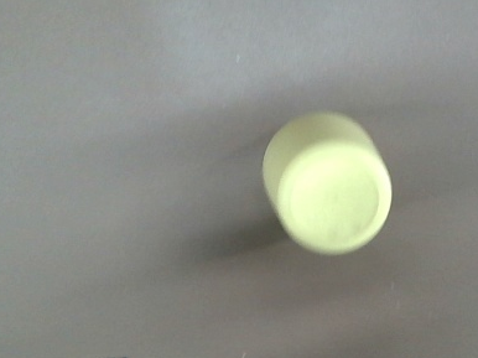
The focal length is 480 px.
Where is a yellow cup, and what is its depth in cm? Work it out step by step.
Pixel: (323, 170)
Edges: (275, 208), (380, 156)
Apparent size = √((380 − 275)² + (208 − 156)²) = 117 px
Real size ≈ 5.7 cm
Distance = focal length × real size / apparent size = 480 × 5.7 / 117 = 23.4 cm
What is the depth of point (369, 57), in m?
0.30
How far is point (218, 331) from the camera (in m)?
0.33
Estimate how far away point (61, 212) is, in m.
0.31
